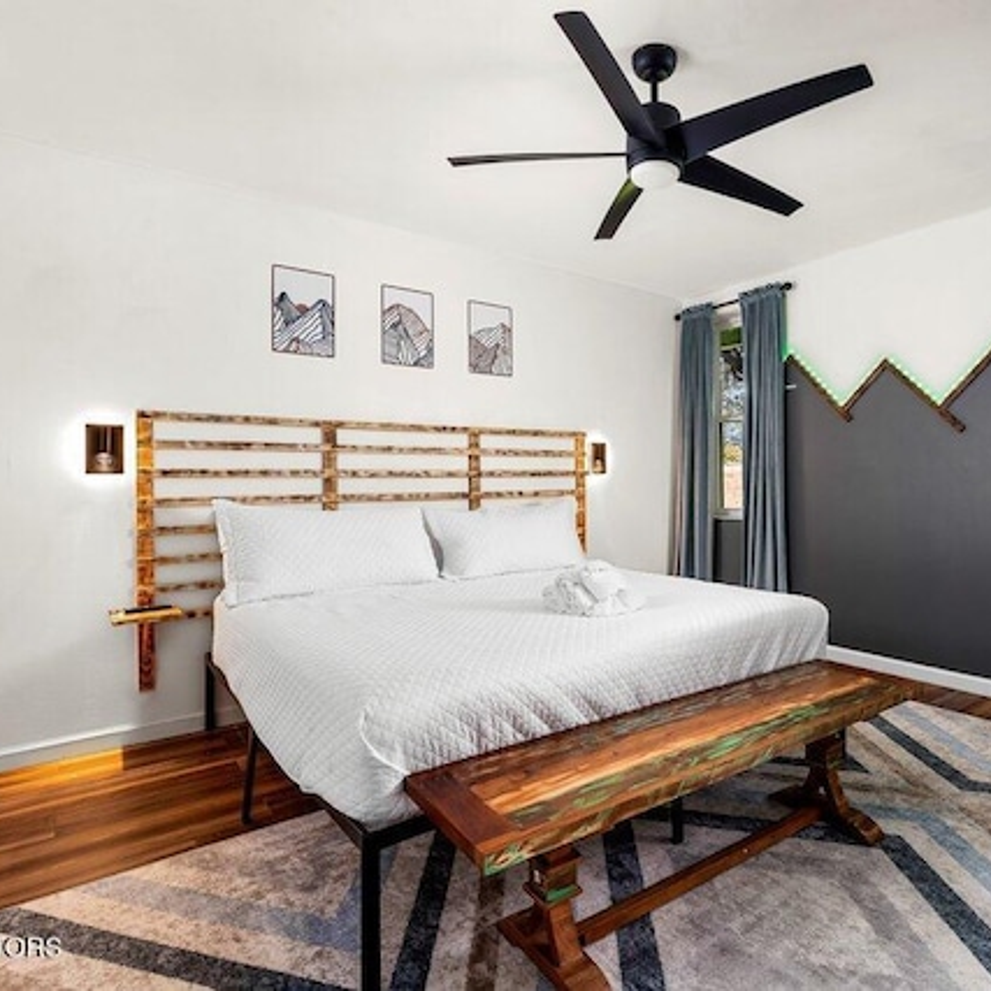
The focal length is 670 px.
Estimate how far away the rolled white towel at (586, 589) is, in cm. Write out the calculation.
Endpoints: (543, 598), (641, 598)
Real size ≈ 36.5 cm
Size in pixels = 641 − 543 = 98 px
Depth = focal length × real size ÷ size in pixels = 670 × 36.5 ÷ 98 = 249.5 cm
